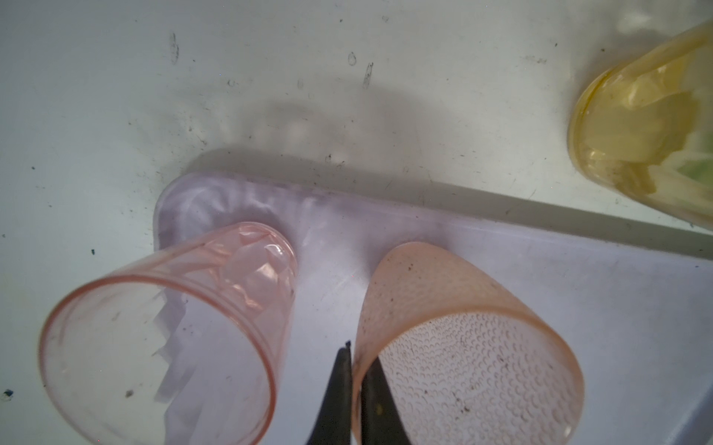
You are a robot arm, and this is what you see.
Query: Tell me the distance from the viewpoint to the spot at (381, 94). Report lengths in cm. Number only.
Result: 12.9
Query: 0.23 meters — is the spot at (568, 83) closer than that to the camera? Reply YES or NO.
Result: YES.
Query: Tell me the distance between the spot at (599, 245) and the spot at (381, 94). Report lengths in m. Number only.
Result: 0.148
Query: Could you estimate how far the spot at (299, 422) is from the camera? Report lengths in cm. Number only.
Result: 18.9
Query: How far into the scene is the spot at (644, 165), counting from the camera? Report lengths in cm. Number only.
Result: 9.8
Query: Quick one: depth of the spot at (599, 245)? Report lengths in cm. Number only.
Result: 14.4
